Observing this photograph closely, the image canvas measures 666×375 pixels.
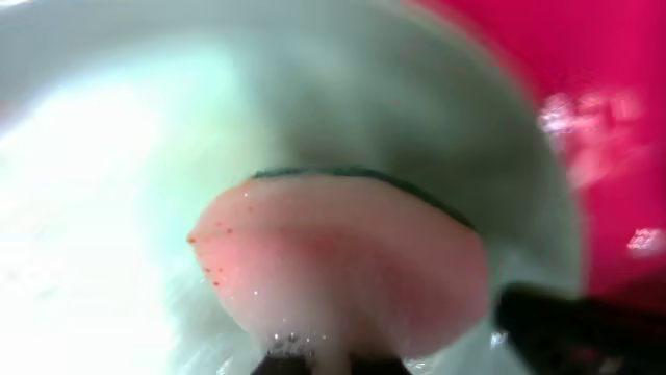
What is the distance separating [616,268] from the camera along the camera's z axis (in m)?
0.137

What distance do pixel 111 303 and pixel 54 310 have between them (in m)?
0.012

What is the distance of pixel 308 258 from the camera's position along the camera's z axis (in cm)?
7.0

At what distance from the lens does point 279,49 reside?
7.4 centimetres

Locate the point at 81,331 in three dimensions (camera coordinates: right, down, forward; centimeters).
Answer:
(-6.2, 3.5, 8.2)

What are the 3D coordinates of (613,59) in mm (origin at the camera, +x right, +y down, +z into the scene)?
(90, -42, 108)

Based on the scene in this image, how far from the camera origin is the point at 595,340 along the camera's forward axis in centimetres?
9.8

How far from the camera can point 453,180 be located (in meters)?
0.096

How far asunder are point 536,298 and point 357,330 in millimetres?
77

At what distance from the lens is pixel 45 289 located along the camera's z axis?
3.05 inches

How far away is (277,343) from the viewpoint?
0.069 metres

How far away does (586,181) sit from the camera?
119 millimetres

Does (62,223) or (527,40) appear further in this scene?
(527,40)

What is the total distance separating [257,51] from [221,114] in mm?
16

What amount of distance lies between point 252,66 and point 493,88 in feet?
0.211

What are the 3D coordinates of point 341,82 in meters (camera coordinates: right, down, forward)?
(0.002, -0.025, 0.080)

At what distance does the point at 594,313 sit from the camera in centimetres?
9.7

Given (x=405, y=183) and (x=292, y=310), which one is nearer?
(x=292, y=310)

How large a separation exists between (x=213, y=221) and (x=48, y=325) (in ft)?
0.157

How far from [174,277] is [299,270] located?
0.120 ft

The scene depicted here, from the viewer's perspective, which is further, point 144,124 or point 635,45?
point 635,45
